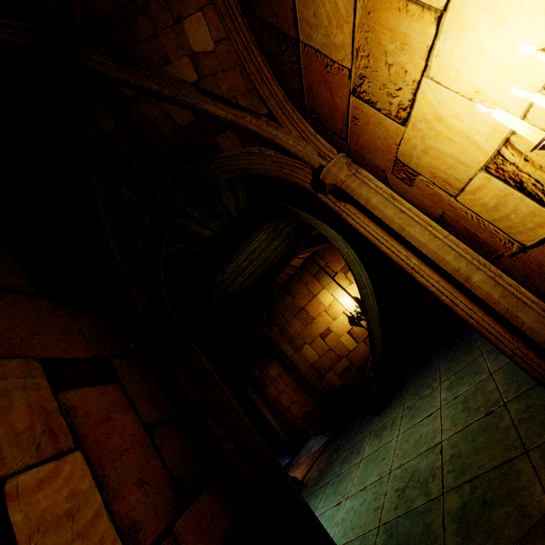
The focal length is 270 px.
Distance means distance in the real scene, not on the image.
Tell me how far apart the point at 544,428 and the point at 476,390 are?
1.91m

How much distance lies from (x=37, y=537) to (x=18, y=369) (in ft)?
3.29

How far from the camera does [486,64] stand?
150cm

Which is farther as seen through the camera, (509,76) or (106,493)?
(106,493)

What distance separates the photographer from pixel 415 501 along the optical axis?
145 inches

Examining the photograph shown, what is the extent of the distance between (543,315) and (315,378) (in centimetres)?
892

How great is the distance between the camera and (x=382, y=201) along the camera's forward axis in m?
3.00

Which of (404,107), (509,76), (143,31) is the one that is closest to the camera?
(509,76)

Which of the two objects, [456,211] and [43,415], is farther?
[456,211]

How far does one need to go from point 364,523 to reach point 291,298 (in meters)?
8.36

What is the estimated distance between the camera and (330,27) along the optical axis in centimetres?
212

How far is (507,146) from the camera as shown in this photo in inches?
67.8

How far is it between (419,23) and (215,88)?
96.5 inches

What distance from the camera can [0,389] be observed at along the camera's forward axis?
64.7 inches

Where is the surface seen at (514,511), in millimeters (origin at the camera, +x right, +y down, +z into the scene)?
(2252, 2221, 2533)

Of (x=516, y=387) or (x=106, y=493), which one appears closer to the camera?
(x=106, y=493)

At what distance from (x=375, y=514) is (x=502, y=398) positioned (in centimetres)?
260

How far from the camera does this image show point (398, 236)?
9.76 ft

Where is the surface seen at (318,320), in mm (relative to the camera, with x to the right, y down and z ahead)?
(1932, 2040, 11555)

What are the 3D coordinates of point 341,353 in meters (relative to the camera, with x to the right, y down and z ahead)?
(2.77, 3.29, 11.01)

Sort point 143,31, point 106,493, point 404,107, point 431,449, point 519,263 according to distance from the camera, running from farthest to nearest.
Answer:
1. point 431,449
2. point 143,31
3. point 519,263
4. point 404,107
5. point 106,493

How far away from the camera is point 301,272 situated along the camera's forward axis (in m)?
12.1

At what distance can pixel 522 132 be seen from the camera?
1.41m
